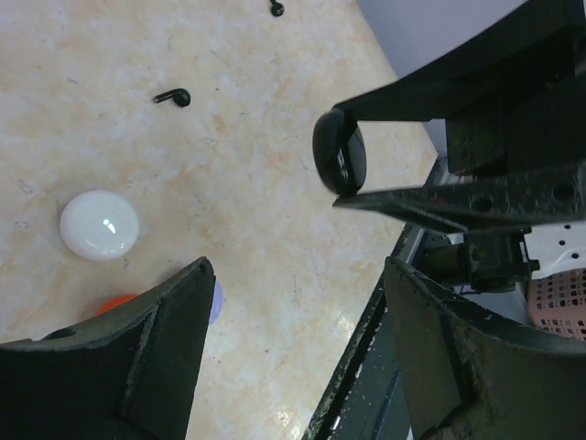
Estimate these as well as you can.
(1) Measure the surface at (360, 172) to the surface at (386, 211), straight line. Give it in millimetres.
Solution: 27 millimetres
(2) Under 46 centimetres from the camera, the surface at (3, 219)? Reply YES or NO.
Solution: YES
